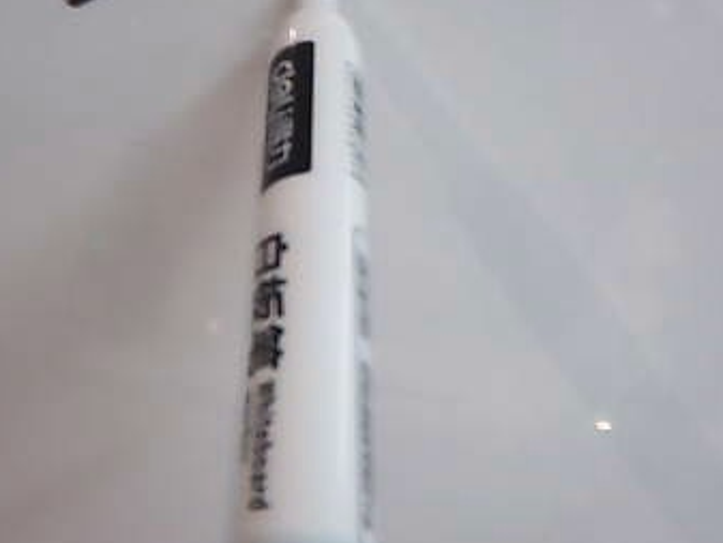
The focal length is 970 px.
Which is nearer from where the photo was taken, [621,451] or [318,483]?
[318,483]

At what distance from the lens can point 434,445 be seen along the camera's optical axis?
0.20 m

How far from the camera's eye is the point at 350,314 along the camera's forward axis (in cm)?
11.7

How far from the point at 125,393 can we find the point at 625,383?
0.338ft

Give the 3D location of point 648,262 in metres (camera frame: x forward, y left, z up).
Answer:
(0.180, -0.054, 0.002)

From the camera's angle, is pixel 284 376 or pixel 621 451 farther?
pixel 621 451

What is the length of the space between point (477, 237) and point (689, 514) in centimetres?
7.2

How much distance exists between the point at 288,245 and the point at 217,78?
0.07 m

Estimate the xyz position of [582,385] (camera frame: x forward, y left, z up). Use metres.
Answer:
(0.191, -0.044, -0.022)

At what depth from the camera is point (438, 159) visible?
182 millimetres

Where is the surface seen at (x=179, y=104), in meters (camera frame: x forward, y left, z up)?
(0.188, 0.035, 0.032)

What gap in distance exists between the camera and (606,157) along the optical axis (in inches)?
6.91

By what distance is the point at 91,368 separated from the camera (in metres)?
0.21

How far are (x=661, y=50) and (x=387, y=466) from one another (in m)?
0.10

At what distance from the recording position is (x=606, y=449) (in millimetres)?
194

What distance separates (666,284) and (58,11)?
0.405 feet

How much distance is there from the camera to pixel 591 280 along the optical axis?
0.602 feet

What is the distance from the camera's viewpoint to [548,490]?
0.654 ft

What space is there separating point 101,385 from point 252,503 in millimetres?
118

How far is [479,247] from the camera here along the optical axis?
0.609 ft

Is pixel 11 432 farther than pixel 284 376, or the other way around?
pixel 11 432
